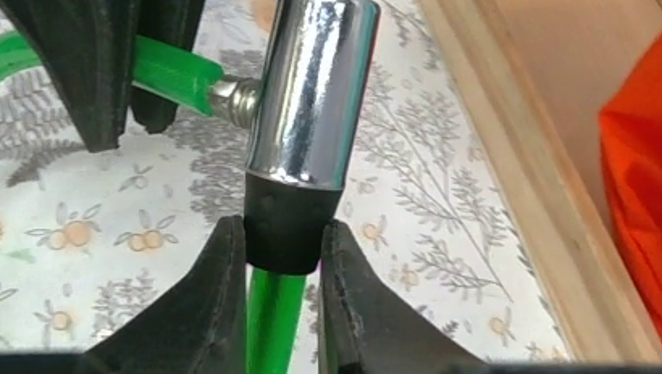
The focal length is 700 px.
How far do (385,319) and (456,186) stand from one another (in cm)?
34.2

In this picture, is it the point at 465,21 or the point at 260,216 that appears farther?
the point at 465,21

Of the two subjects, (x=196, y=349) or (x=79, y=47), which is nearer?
(x=196, y=349)

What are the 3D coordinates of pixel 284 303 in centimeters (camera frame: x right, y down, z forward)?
(-1.0, 2.4, 14.2)

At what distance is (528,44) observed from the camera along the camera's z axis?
494 millimetres

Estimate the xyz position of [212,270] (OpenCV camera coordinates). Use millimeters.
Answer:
(-19, 13, 113)

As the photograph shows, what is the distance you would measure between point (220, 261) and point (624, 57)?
0.482m

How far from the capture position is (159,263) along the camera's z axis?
343 millimetres

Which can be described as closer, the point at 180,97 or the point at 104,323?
the point at 180,97

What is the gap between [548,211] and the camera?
40.2cm

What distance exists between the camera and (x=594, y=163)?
1.541 feet

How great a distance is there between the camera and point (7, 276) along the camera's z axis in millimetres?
316

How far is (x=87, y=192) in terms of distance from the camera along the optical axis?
0.344 metres

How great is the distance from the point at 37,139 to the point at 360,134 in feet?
0.595

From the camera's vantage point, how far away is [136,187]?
35.4 centimetres

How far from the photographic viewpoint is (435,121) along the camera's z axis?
1.448ft

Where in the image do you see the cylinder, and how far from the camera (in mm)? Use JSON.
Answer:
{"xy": [309, 97], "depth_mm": 137}

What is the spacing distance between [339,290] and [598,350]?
327mm
